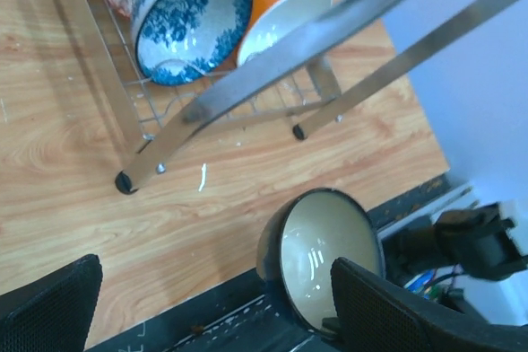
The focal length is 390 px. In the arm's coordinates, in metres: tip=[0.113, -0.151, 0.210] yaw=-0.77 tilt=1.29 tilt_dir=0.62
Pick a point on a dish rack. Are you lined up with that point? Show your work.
Dish rack: pixel (257, 83)
Going straight down, the gripper lands at: (84, 314)
Offset right in the picture ≈ 0.044 m
Offset up in the picture ≈ 0.124 m
Picture right, in the arm's axes = (cos(yaw), sin(yaw)) = (cos(-0.77), sin(-0.77)) = (0.718, -0.696)
Picture up, in the arm's axes = (-sin(yaw), cos(yaw)) = (0.696, 0.718)
Move = offset right × picture right + offset up × picture up = 0.044 × (0.718, -0.696) + 0.124 × (0.696, 0.718) = (0.118, 0.058) m
Goal = tip + move = (0.113, -0.151) + (0.118, 0.058) = (0.231, -0.093) m
Distance to move = √(0.118² + 0.058²) = 0.131 m
Lined up (within 0.02 m)? 0.131 ≥ 0.02, so no
